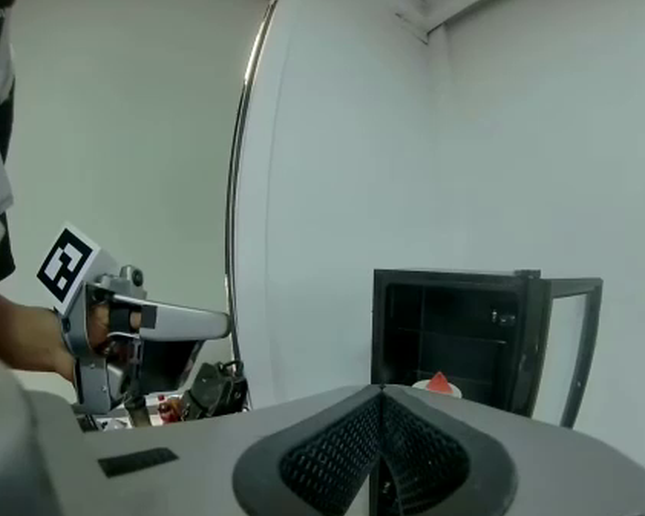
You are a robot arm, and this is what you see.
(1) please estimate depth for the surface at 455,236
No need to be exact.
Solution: It's 108 centimeters away.
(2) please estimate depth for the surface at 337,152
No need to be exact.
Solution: It's 96 centimeters away.
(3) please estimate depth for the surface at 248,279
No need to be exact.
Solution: It's 81 centimeters away.
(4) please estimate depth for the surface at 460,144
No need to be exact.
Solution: It's 104 centimeters away.
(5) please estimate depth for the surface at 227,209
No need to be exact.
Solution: It's 97 centimeters away.
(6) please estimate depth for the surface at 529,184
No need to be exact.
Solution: It's 73 centimeters away.
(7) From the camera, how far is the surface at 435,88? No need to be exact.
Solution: 115 centimeters.
